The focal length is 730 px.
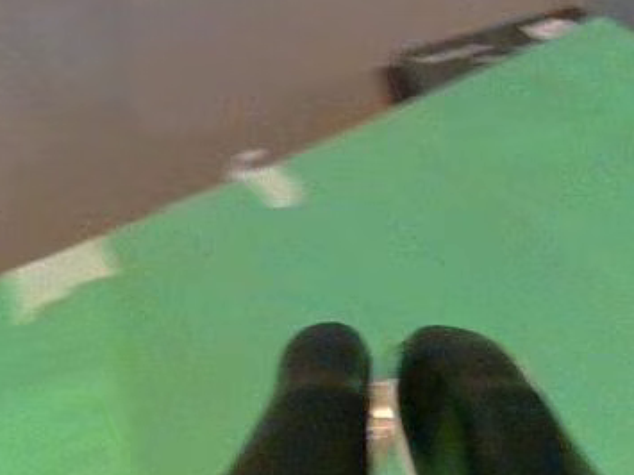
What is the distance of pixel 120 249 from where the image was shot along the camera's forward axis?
13.53 inches

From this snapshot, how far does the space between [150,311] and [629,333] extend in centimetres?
19.6

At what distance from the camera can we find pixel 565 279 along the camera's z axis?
0.984ft

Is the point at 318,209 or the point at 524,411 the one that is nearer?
the point at 524,411

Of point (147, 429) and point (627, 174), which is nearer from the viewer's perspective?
point (147, 429)

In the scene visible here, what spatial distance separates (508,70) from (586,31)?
6.2 cm

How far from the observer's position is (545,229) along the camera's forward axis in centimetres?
32.2

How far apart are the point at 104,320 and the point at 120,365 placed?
0.03m

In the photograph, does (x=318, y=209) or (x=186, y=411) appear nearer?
(x=186, y=411)

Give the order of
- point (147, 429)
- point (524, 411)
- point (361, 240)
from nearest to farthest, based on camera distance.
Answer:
point (524, 411), point (147, 429), point (361, 240)

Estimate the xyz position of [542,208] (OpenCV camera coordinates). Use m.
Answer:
(0.103, -0.013, 0.332)

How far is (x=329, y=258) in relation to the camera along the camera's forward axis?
324mm

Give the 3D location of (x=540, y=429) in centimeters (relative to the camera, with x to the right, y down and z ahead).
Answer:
(2.2, 1.9, 7.0)

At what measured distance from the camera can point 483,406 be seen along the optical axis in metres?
0.07

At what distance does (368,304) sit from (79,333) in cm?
12.3

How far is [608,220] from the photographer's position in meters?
0.32

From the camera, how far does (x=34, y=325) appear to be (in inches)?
12.42

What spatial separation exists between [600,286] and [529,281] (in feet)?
0.09

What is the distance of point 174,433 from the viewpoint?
0.27 meters

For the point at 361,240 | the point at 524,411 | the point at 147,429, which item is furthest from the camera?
the point at 361,240

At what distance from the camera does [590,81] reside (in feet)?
1.30

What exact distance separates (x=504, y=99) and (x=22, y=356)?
10.62 inches

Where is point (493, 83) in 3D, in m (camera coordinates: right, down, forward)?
(0.097, -0.084, 0.404)
